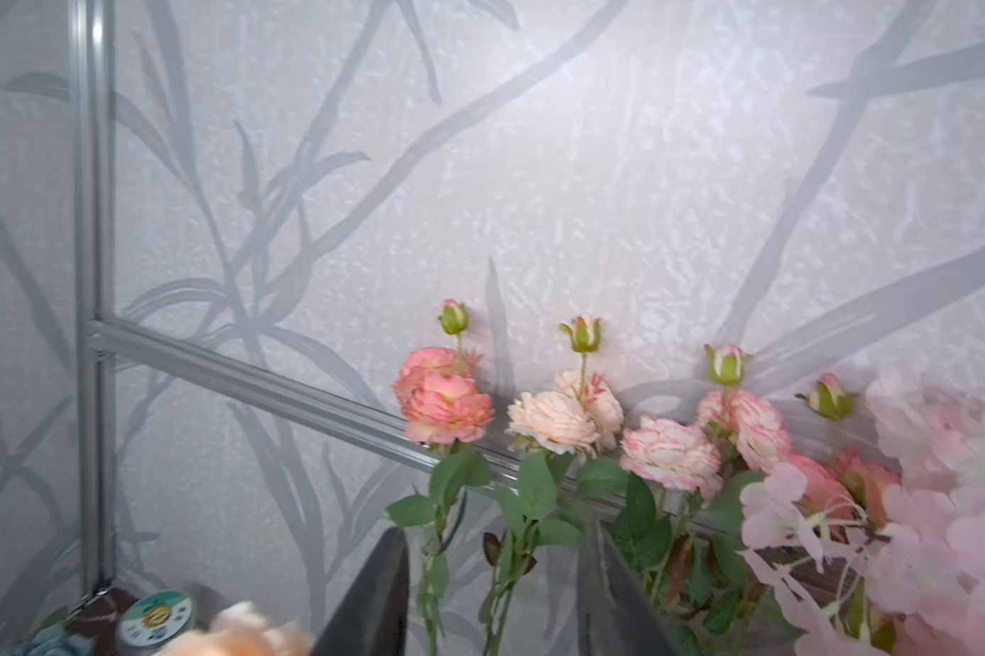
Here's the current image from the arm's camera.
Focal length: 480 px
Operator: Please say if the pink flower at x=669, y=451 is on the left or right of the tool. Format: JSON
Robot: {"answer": "right"}
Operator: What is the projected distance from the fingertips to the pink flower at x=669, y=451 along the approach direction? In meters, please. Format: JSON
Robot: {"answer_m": 0.21}
